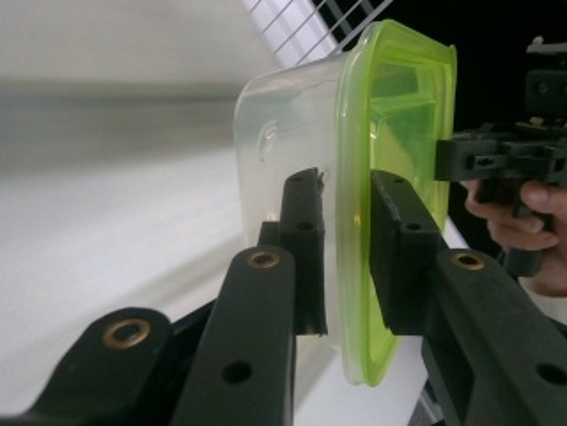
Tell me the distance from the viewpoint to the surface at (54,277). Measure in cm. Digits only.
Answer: 17.6
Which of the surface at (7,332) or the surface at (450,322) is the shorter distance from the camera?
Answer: surface at (450,322)
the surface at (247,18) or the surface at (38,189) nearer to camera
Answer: surface at (38,189)
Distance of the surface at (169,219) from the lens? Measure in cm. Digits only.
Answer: 23.0
